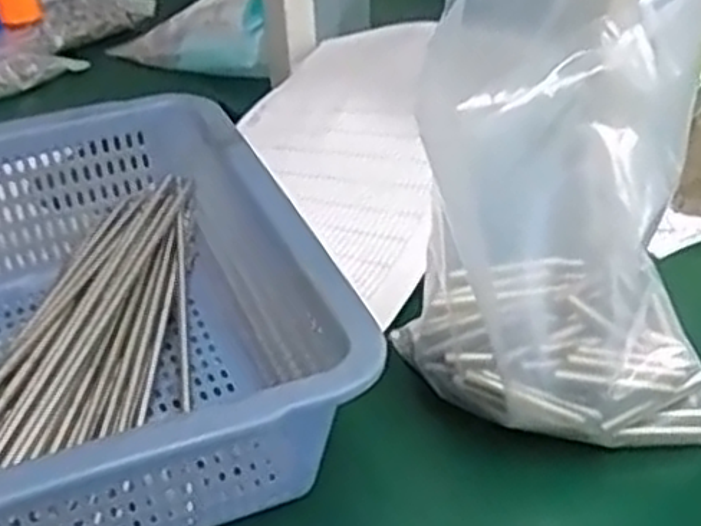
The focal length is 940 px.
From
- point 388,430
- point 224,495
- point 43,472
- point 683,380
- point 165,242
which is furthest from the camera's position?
point 165,242

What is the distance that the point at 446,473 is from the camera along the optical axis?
0.500 m

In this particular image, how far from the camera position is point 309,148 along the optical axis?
2.214ft

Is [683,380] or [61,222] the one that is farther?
[61,222]

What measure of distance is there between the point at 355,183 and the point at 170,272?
153 millimetres

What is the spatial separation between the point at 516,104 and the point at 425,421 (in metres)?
0.211

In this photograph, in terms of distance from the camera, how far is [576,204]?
389 mm

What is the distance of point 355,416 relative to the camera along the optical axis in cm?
49.8

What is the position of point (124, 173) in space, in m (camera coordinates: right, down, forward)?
(-0.144, -0.057, 0.601)

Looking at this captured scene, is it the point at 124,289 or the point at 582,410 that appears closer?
the point at 582,410

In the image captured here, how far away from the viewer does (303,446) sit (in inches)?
15.89

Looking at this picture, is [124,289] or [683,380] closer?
[683,380]

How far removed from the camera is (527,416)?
44.4 centimetres

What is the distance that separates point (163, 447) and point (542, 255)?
175 millimetres

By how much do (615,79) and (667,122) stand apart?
1.97 inches

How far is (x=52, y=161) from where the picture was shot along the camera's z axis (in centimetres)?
57.9

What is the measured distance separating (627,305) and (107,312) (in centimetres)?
26.9

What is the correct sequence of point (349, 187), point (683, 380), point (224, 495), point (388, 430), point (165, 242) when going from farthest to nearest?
1. point (349, 187)
2. point (165, 242)
3. point (388, 430)
4. point (683, 380)
5. point (224, 495)

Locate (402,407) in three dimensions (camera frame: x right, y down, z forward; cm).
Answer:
(2.8, 7.7, 49.8)

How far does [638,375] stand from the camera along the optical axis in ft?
1.421

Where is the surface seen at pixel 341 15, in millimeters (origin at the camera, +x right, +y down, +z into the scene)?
(-9, -226, 869)

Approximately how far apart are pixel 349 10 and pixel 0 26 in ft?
1.128

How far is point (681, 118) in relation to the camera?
15.98 inches
